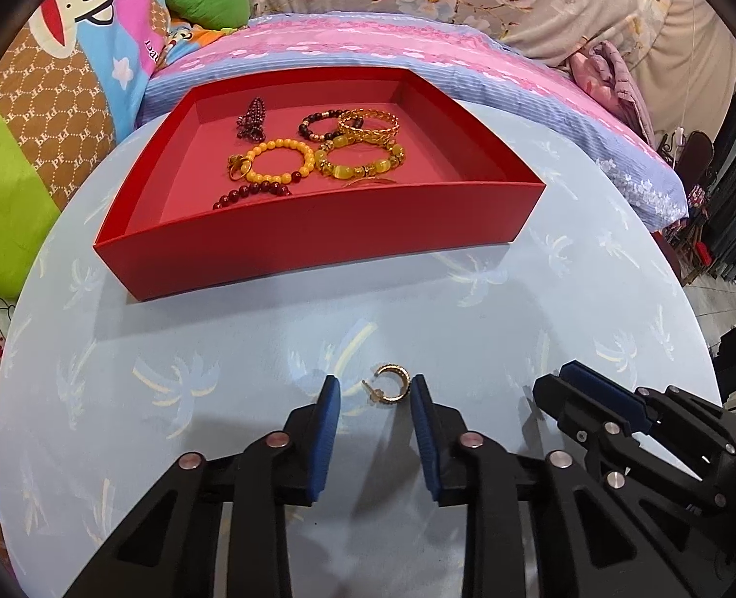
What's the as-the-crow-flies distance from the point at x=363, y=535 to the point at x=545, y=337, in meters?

Around 0.137 m

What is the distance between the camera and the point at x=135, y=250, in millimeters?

Around 106 mm

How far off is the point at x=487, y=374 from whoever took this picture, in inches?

Around 5.3 in

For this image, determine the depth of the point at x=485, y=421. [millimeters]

Around 122 mm

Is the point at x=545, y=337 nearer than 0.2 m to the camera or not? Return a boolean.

True

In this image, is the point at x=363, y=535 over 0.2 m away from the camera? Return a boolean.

False

